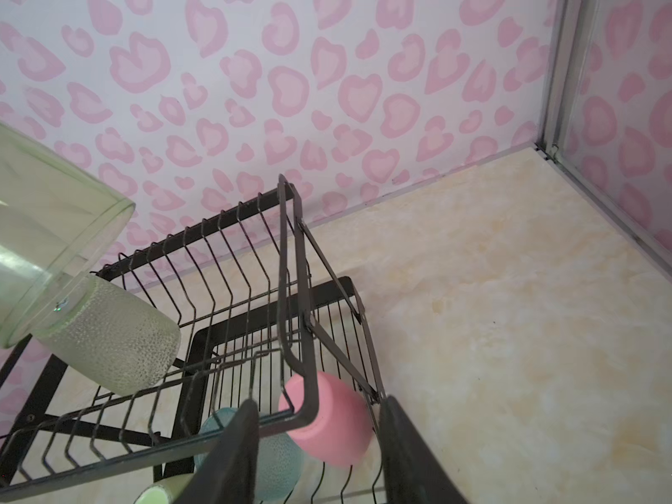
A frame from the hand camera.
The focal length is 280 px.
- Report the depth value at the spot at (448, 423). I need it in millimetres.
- roughly 331 millimetres
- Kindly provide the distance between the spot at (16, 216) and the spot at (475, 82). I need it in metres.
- roughly 0.574 metres
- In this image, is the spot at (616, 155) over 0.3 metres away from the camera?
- yes
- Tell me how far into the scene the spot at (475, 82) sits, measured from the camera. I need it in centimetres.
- roughly 48.1 centimetres
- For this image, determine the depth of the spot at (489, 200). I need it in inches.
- roughly 19.5 inches
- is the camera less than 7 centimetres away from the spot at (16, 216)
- no
